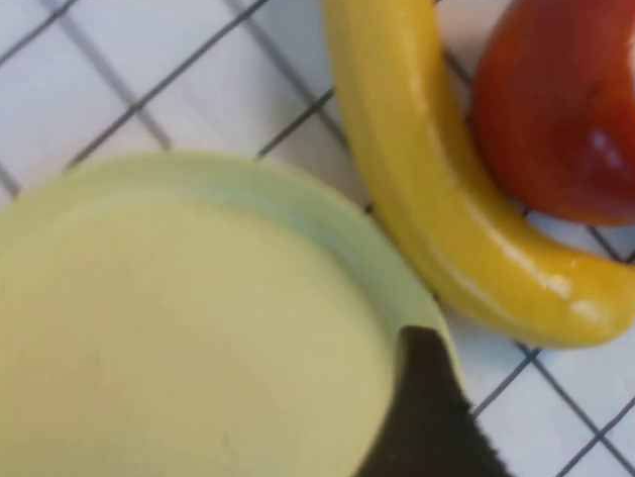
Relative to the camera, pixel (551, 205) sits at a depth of 18.8 cm.
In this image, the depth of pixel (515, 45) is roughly 16.9 cm.
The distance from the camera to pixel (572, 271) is 20.0 cm.
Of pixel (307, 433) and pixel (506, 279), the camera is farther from pixel (307, 433).
